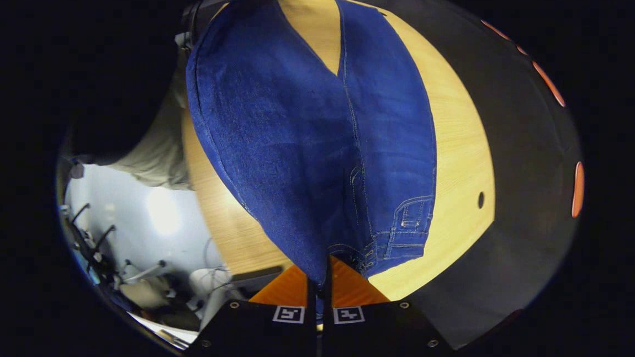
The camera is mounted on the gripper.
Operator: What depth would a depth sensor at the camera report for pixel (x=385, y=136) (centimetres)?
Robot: around 19.9 cm
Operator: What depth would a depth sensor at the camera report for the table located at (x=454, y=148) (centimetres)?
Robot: around 26.4 cm
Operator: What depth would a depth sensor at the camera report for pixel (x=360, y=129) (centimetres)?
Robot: around 19.6 cm
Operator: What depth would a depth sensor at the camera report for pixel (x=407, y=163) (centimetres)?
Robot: around 20.6 cm
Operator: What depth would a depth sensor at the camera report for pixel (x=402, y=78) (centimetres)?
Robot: around 21.2 cm
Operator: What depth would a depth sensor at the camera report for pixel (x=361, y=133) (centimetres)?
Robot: around 19.6 cm
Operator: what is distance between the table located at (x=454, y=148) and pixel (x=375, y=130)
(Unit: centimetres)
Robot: around 20.8 cm
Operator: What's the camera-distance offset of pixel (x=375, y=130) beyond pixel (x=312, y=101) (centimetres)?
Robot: around 3.2 cm
